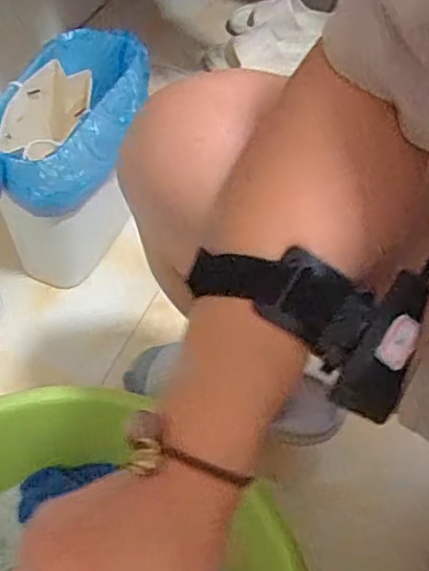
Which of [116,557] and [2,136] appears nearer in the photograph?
[116,557]

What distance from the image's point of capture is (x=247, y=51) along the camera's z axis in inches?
45.74

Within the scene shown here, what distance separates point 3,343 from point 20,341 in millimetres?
23

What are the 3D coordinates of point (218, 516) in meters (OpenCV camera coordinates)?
(0.001, 0.097, 0.254)

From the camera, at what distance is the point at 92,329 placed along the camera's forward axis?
0.84 metres

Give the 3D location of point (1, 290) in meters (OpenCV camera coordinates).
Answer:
(-0.316, 0.007, 0.858)

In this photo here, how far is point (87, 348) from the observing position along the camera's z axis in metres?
0.83

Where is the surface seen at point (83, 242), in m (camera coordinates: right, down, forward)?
(-0.199, -0.066, 0.884)

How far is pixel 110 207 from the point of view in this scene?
86.0 centimetres

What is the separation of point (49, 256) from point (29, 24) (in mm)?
750

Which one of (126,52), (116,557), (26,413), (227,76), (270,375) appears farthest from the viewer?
(126,52)

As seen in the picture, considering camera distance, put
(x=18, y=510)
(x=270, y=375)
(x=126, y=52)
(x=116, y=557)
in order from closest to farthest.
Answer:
(x=116, y=557)
(x=270, y=375)
(x=18, y=510)
(x=126, y=52)

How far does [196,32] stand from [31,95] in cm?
63.4

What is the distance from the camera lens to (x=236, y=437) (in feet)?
0.87

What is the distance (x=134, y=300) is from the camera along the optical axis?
33.50 inches

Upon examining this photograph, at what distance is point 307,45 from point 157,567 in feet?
3.90

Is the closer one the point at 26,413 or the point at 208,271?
the point at 208,271

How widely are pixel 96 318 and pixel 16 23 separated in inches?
33.05

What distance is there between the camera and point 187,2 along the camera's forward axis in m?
1.33

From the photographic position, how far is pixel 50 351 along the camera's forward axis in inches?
32.17

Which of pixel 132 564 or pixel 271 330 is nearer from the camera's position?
pixel 132 564

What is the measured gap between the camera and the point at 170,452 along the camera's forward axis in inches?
10.44

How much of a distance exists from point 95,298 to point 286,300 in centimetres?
62.7
